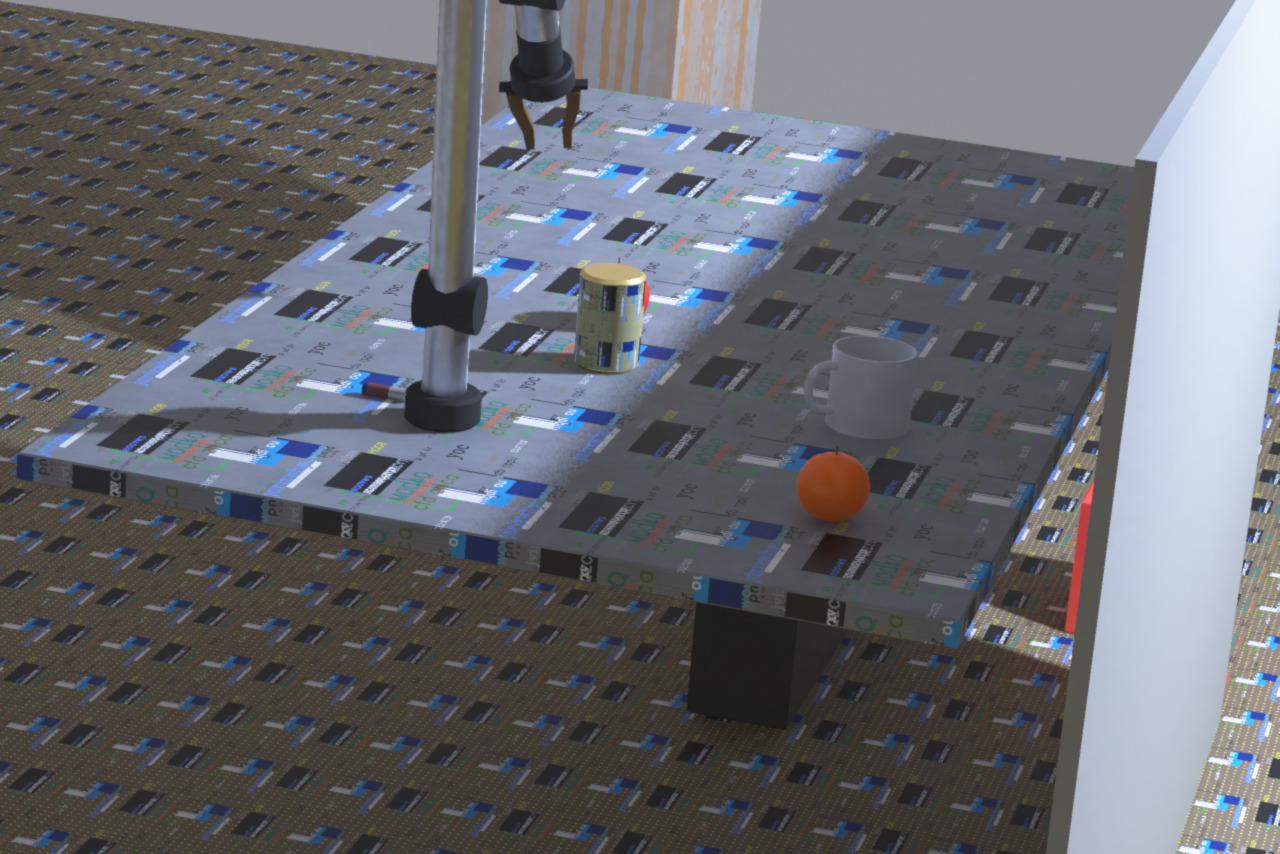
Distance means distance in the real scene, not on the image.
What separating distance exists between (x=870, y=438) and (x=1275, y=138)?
0.906m

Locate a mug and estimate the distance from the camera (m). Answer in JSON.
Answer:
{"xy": [867, 387], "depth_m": 3.860}

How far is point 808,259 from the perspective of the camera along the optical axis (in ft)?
14.781

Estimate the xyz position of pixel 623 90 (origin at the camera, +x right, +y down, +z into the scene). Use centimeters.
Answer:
(-2.7, -55.2, 588.3)

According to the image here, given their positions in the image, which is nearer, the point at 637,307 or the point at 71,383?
the point at 637,307

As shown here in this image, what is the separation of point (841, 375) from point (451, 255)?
45.4 cm

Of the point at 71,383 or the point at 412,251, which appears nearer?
the point at 412,251

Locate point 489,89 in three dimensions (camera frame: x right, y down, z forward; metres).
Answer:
(-0.250, -0.560, 5.947)

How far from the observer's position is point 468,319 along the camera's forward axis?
375.0 centimetres

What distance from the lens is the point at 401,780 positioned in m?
4.871

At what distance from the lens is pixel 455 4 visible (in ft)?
11.899

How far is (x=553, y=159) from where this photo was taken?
486.0 cm

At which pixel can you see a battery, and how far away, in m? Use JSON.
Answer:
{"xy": [383, 391], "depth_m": 3.869}

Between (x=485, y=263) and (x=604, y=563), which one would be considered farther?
(x=485, y=263)

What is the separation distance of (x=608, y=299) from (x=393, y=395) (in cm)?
28.0

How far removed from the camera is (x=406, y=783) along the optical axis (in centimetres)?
486.3

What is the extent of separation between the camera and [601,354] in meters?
4.005

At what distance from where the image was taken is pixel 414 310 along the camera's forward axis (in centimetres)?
376.0

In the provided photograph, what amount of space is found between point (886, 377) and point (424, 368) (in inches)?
19.57
